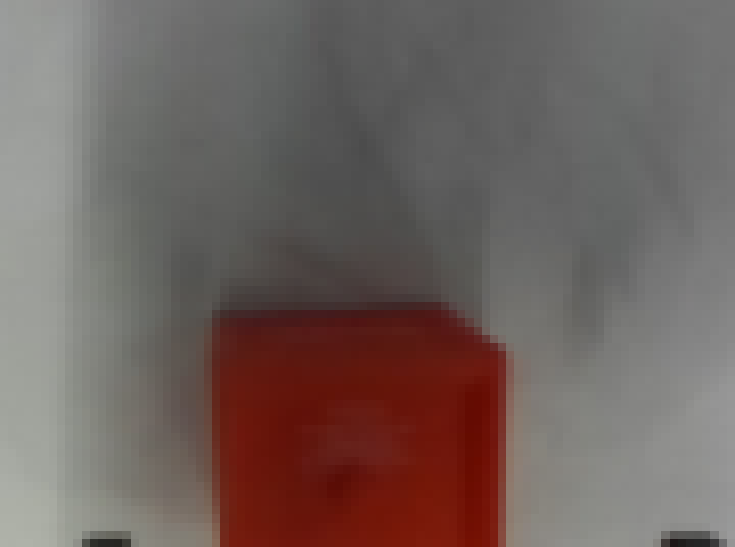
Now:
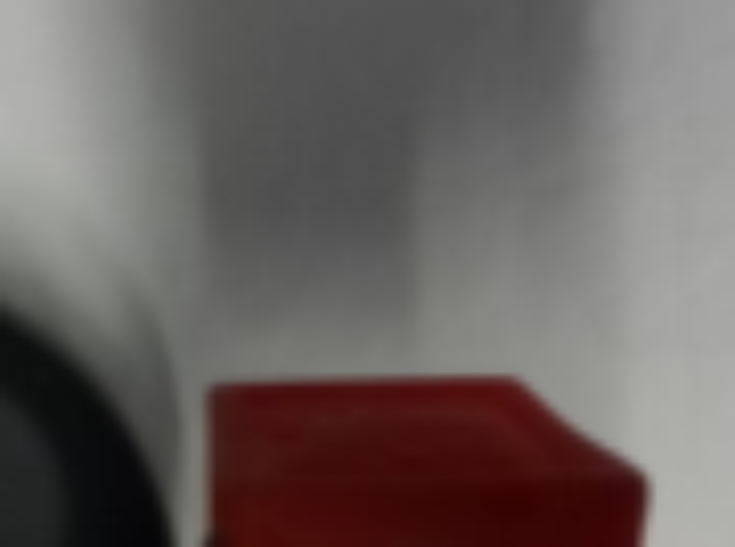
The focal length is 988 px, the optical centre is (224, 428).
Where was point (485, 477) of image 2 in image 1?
moved
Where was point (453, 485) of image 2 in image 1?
moved
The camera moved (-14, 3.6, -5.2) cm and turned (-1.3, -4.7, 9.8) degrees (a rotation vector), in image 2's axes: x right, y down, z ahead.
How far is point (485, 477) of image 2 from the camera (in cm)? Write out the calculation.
In image 1: it moved, so can't triangulate
Estimated depth ≈ 12.5 cm
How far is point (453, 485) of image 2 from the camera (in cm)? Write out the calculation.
In image 1: it moved, so can't triangulate
Estimated depth ≈ 12.3 cm
